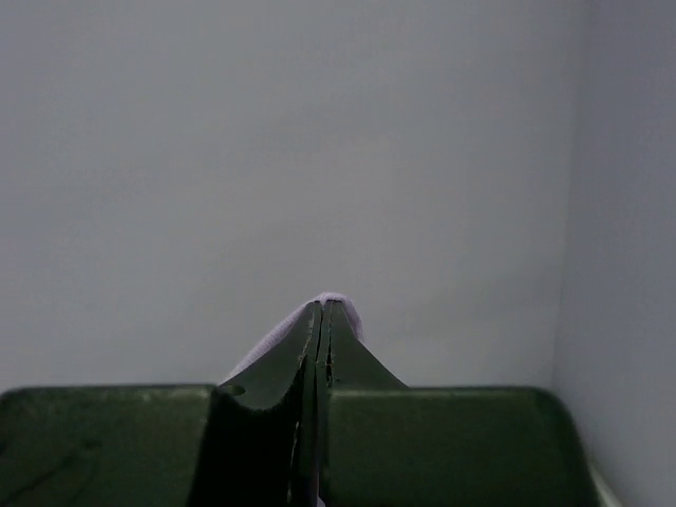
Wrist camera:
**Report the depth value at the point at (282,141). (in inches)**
17.8 inches

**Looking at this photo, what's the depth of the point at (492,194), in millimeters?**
525 millimeters

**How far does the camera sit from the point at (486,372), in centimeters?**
69.6 centimeters

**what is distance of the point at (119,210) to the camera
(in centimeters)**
45.9 centimeters

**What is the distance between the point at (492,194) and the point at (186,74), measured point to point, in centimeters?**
37.6 centimeters

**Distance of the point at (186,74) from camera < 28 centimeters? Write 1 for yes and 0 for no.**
0

